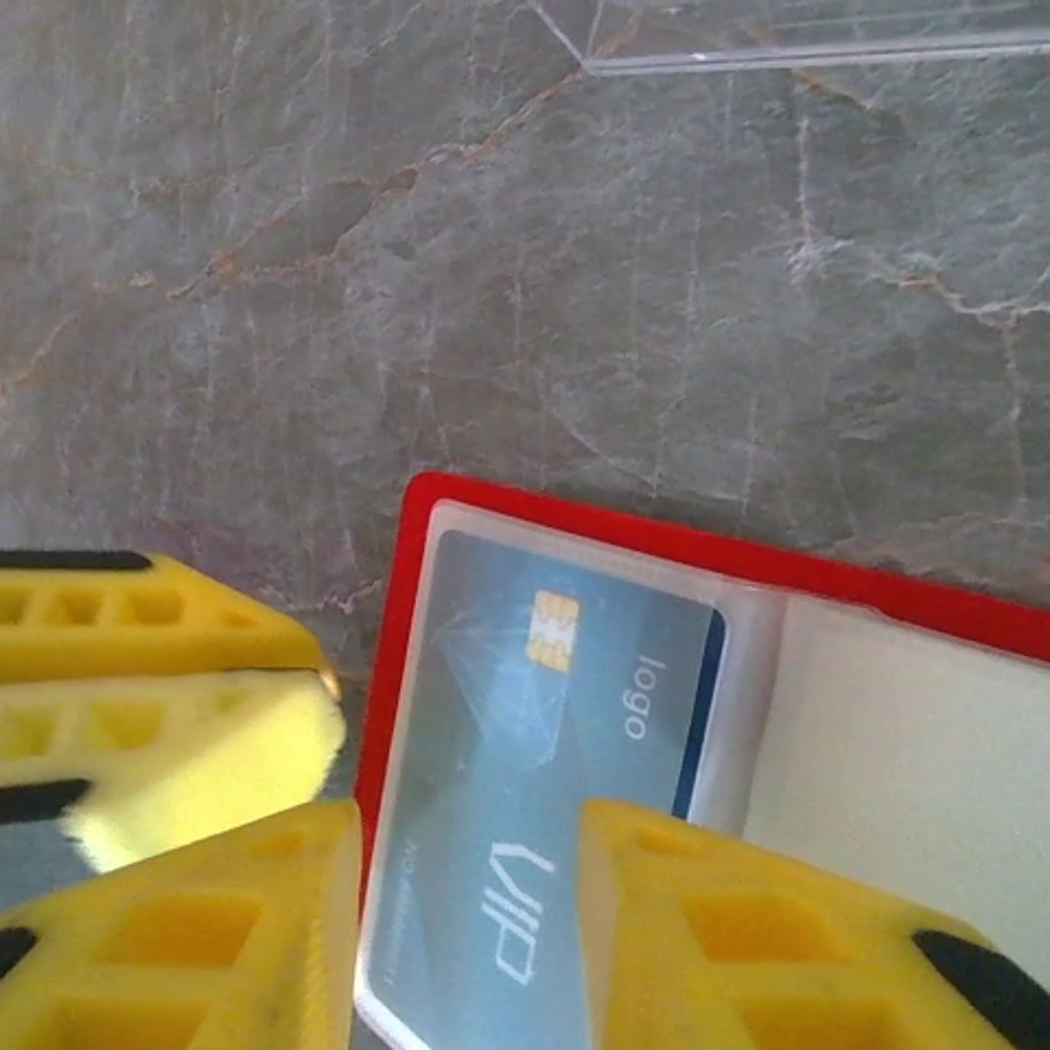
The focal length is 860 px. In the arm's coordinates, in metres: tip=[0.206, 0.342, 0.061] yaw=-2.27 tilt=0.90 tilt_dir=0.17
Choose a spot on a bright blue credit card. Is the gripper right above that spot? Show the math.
Bright blue credit card: pixel (563, 679)
Where the gripper would land: (634, 790)
Gap right in the image ≈ -0.012 m
Gap up in the image ≈ 0.014 m
Image right, in the arm's axes = (cos(yaw), sin(yaw)) = (cos(-2.27), sin(-2.27)) = (-0.644, -0.765)
Image up, in the arm's axes = (-sin(yaw), cos(yaw)) = (0.765, -0.644)
Move = gap right * image right + gap up * image up = -0.012 * (-0.644, -0.765) + 0.014 * (0.765, -0.644) = (0.018, 0.000) m
New position = tip + move = (0.206, 0.342) + (0.018, 0.000) = (0.224, 0.342) m
Length of the move = sqrt(0.018^2 + 0.000^2) = 0.018 m
Lined up (within 0.02 m)? 0.018 < 0.02, so yes
